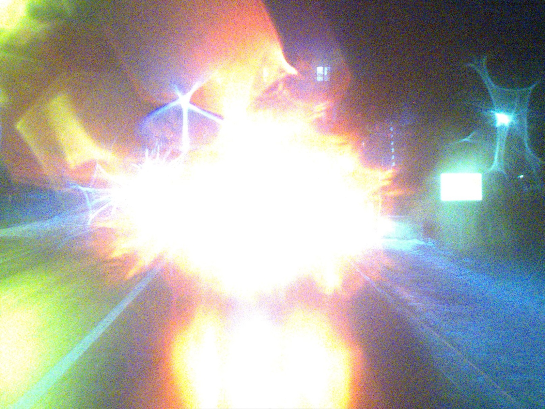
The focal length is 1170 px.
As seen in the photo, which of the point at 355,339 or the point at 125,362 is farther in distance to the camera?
the point at 355,339

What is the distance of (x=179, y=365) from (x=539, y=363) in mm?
2935

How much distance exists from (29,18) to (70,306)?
14.7 m

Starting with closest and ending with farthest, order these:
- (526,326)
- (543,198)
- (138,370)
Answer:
1. (138,370)
2. (526,326)
3. (543,198)

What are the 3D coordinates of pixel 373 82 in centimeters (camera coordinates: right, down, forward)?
(456, -545, 5266)

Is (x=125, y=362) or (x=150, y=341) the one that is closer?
(x=125, y=362)

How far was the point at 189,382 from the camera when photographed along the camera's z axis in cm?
880

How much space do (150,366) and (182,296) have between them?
544cm

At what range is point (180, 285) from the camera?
16804 millimetres

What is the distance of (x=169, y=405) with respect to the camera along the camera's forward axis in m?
8.18

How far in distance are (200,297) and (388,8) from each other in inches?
1481

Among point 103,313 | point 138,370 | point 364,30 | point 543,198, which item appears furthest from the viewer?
point 364,30

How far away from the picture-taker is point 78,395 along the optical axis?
8.24 meters

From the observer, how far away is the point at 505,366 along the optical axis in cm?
935

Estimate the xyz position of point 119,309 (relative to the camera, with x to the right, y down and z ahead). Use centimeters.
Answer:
(-180, 122, 1366)

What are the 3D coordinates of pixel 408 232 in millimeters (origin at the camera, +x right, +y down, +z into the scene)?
(3234, 660, 27750)

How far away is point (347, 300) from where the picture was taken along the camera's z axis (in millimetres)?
15114

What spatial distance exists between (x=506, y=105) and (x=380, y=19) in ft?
87.2

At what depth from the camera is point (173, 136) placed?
76.5m

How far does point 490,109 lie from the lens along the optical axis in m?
25.9

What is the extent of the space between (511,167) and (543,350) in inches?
638

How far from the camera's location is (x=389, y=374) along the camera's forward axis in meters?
9.43

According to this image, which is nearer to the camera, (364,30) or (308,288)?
(308,288)
